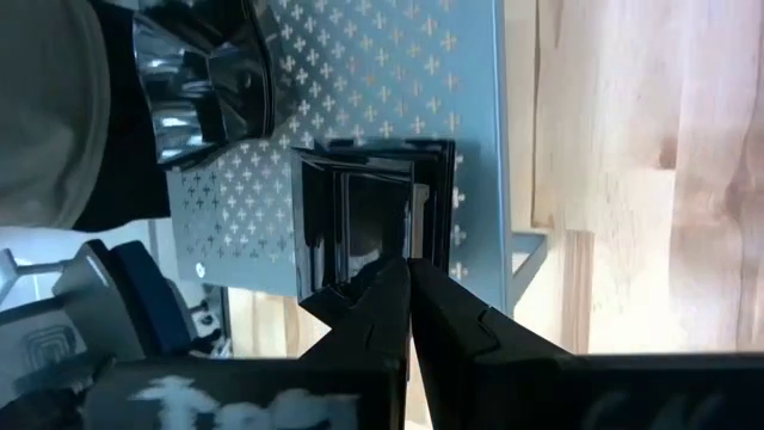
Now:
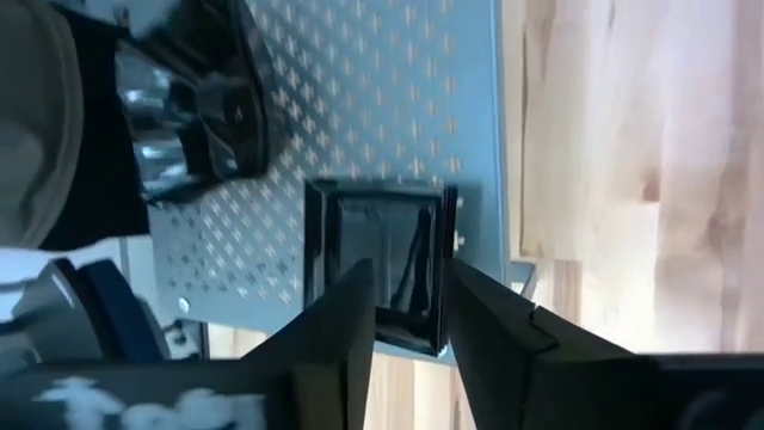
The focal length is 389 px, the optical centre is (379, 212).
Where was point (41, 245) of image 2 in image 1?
[74, 226]
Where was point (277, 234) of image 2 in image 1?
[286, 199]
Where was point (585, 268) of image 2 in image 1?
[597, 238]
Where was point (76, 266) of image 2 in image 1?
[108, 247]
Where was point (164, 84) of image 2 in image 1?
[178, 52]
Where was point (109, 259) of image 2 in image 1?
[138, 240]
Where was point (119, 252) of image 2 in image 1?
[148, 231]
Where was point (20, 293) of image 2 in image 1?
[59, 272]
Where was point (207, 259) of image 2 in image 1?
[222, 225]
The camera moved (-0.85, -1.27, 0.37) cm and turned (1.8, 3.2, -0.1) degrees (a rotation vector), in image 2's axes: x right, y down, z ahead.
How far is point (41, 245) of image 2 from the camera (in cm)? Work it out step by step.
In image 1: (74, 226)
Lens distortion: small
Without the rotation = (74, 226) rotated by (-1.8, -3.2, 0.1) degrees = (37, 239)
Parallax in y = 239 - 245 = -6 px, too small to triangulate
Depth by eye ≈ 61.7 cm
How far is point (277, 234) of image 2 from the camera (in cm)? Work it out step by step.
In image 1: (286, 199)
Lens distortion: small
Without the rotation = (286, 199) rotated by (-1.8, -3.2, 0.1) degrees = (263, 211)
Parallax in y = 211 - 234 = -23 px
Pixels from centre = 211 - 212 = -1 px
Depth = (focal length · move down - pixels from centre · move ahead) / parallax = (389 · (-1.27) - (-1) · 0.37) / (-23) = (-494.03 - (-0.37)) / (-23) = -493.66 / (-23) = 21.5 cm
